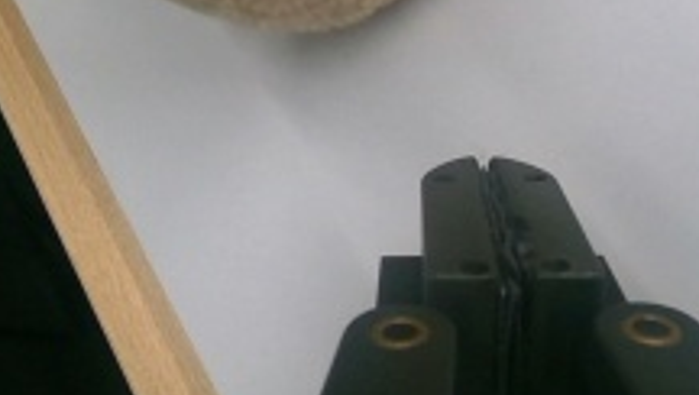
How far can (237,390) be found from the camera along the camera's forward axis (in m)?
0.150

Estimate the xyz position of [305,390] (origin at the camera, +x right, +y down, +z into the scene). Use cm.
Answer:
(-0.8, 3.9, 14.8)

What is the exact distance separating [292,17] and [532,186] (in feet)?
0.257

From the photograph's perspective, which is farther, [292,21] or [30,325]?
[30,325]

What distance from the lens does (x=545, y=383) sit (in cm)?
7.8

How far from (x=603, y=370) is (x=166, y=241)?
0.390 ft

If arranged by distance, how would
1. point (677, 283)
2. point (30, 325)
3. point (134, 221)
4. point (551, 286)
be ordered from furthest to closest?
point (30, 325) > point (134, 221) > point (677, 283) > point (551, 286)

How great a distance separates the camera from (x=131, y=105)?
0.585 ft

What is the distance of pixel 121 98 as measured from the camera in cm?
17.9

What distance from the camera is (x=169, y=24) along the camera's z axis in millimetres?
185

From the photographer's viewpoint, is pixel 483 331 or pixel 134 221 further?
pixel 134 221

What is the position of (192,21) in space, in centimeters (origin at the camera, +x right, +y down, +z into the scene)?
(-4.0, -4.5, 18.4)

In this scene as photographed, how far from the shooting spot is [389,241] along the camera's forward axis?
0.154 meters

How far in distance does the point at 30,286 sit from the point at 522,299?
207 millimetres

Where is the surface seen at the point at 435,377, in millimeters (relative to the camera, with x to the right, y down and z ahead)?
(8, 16, 64)

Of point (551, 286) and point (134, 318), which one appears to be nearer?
point (551, 286)

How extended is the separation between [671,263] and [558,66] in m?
0.052

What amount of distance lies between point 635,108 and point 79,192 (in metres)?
0.132

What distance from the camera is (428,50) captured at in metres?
0.169

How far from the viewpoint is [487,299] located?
0.078 m

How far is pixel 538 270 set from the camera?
7.7 cm

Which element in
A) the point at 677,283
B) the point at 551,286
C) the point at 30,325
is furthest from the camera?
the point at 30,325

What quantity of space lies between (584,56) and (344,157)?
2.41 inches
